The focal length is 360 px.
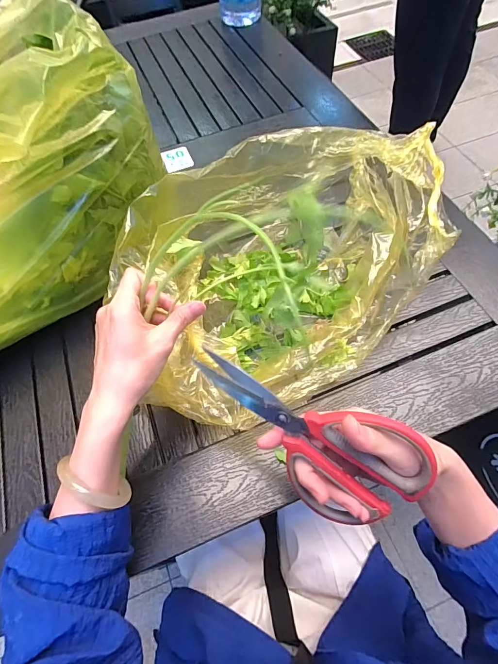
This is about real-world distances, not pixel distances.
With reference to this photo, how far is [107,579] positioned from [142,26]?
1.177 meters

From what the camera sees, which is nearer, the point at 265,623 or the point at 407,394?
the point at 407,394

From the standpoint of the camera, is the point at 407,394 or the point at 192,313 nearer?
the point at 192,313

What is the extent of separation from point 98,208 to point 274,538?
0.552m

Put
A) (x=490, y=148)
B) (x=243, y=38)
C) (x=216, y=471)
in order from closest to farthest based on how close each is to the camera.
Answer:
1. (x=216, y=471)
2. (x=243, y=38)
3. (x=490, y=148)

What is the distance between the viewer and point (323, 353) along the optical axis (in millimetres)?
408

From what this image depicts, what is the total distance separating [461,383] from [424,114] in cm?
131.4

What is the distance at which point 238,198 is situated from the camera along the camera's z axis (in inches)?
18.41

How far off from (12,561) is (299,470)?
0.243 m

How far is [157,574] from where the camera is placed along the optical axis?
3.165ft

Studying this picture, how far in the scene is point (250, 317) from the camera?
1.511 feet

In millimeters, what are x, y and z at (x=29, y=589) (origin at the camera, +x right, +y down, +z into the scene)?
(-171, 200, 279)

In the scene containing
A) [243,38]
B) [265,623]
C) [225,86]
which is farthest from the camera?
[243,38]

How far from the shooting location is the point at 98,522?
0.954 ft

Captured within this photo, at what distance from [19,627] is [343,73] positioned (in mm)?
2626

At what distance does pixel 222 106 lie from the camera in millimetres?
742

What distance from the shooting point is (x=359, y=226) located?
495 millimetres

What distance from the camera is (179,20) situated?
92.4cm

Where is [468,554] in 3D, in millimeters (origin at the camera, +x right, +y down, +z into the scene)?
(180, 182, 294)

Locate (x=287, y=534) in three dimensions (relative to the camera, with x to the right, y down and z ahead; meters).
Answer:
(0.060, 0.317, 0.561)

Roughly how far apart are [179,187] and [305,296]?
205 mm

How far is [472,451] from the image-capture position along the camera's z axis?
85.4 centimetres

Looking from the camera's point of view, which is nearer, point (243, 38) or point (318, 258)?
point (318, 258)
